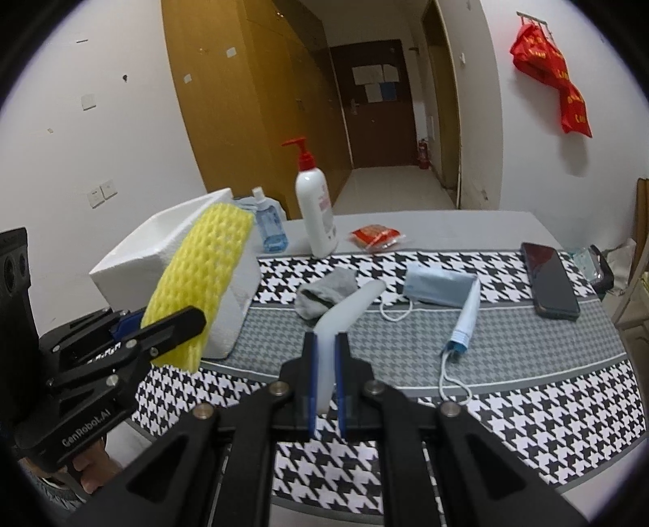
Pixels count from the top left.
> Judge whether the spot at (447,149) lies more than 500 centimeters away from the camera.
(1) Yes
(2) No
2
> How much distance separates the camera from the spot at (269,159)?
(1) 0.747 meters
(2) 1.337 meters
2
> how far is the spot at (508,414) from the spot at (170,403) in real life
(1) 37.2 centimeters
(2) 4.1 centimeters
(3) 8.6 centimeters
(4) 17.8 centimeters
1
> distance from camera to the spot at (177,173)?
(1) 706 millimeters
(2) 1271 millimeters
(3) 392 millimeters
2
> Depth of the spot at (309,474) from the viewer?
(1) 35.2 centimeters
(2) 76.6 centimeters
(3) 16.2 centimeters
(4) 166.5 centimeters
3
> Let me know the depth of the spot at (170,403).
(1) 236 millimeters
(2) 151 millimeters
1
